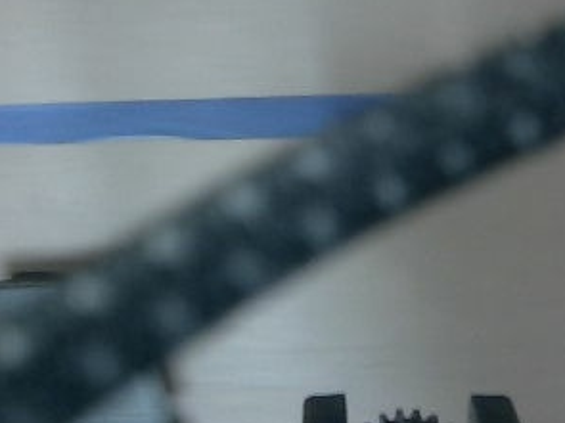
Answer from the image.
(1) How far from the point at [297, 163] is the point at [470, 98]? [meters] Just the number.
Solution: 0.043
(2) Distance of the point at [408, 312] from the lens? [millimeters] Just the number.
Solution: 222
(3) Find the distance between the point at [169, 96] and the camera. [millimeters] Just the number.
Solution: 211
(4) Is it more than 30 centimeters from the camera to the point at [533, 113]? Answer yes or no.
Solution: No.
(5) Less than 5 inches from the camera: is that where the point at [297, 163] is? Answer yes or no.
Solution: No.
